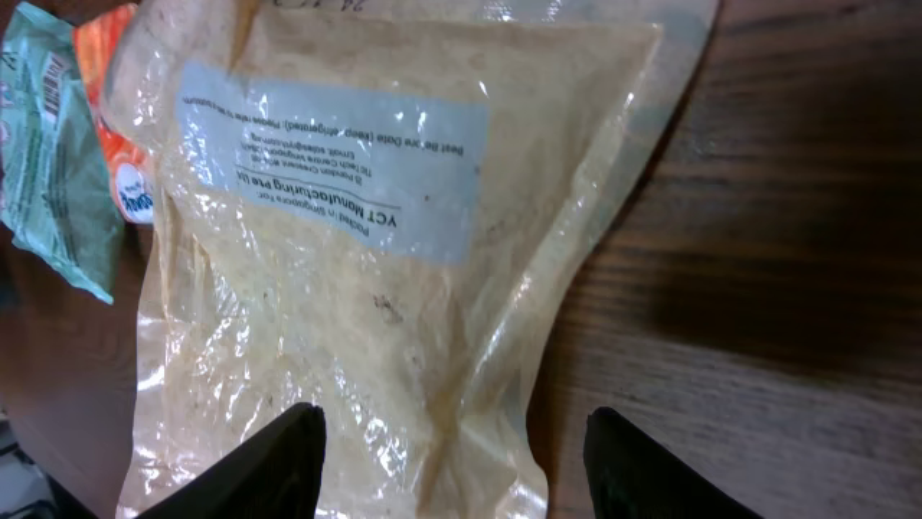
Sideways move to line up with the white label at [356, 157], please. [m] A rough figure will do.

0.02 m left or so.

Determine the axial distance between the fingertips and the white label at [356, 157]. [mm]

Something like 31 mm.

